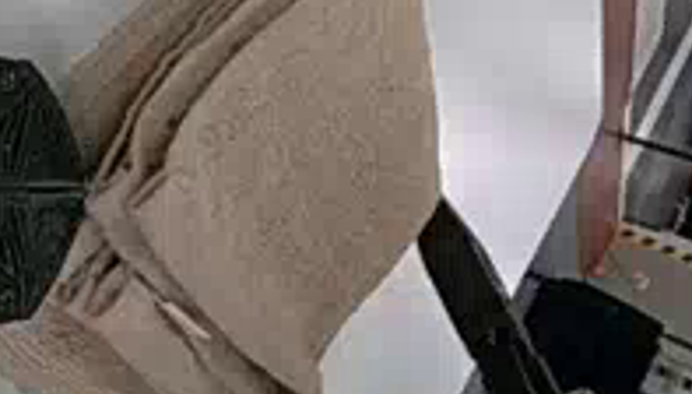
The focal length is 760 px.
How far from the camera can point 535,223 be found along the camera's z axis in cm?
77.3

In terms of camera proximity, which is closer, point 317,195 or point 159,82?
point 159,82

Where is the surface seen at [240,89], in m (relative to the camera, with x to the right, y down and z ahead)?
(-0.033, -0.033, 0.236)

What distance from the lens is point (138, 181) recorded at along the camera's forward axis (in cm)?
22.0

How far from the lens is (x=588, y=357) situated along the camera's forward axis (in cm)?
459.2

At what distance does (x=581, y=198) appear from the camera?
502.8 centimetres

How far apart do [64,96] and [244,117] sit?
5.4 centimetres

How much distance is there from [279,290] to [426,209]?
0.300ft

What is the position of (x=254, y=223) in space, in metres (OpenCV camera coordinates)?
(-0.032, 0.009, 0.271)

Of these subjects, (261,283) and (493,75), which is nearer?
(261,283)

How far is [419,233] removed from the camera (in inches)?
14.86

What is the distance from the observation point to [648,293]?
666.3cm

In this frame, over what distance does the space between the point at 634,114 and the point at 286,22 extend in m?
5.67

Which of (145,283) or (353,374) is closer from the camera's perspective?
(145,283)

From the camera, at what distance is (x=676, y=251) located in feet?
22.80

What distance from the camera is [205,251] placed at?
249mm

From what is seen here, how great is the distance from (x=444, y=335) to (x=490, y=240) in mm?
91

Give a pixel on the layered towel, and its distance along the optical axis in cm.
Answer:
(310, 138), 27.3 cm
